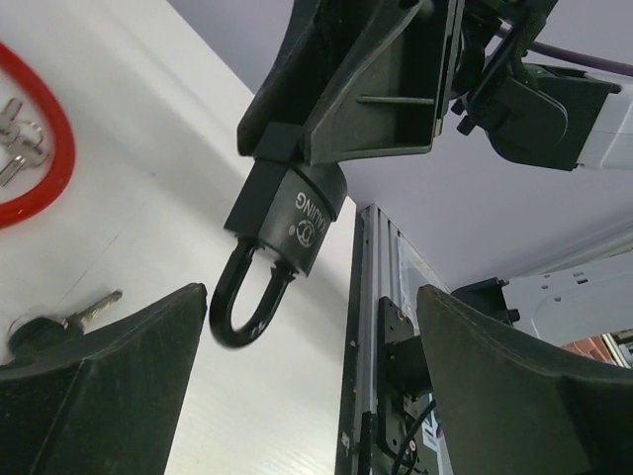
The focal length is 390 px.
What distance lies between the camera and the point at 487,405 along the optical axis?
89 millimetres

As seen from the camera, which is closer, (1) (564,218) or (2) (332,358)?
(2) (332,358)

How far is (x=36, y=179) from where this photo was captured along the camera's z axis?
235mm

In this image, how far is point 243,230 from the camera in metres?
0.14

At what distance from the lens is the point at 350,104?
152mm

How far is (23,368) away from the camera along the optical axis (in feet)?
0.23

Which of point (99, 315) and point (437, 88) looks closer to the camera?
point (437, 88)

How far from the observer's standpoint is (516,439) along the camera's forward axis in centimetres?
7.6

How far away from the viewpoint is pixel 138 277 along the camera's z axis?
25.8cm

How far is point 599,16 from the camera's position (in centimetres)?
47.3

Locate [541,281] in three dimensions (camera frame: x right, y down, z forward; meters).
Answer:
(0.211, 0.037, 0.363)

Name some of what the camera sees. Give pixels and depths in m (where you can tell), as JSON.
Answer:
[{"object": "shackle", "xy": [237, 315]}, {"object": "black-headed key", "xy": [44, 326], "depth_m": 0.192}]

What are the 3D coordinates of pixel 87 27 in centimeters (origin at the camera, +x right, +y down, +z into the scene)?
(-20.6, -19.2, 33.8)

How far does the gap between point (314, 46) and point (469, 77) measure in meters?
0.12

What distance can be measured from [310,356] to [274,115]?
24.9cm

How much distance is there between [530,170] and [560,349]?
616 mm

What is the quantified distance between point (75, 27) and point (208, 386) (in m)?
0.32

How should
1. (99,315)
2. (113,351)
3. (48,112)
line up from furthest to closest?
1. (48,112)
2. (99,315)
3. (113,351)
